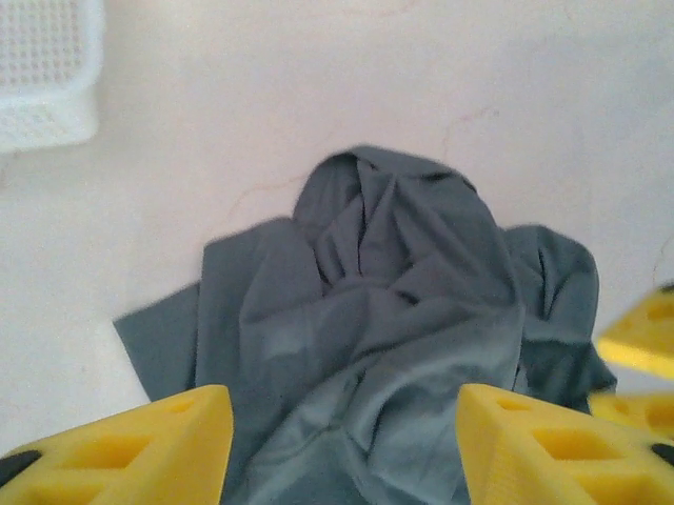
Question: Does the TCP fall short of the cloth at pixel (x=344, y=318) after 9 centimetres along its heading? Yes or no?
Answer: yes

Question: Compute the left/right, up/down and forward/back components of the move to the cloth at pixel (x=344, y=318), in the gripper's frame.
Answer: right by 0.3 centimetres, down by 11.5 centimetres, forward by 20.0 centimetres

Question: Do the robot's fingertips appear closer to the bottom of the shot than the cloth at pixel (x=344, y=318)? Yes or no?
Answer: yes

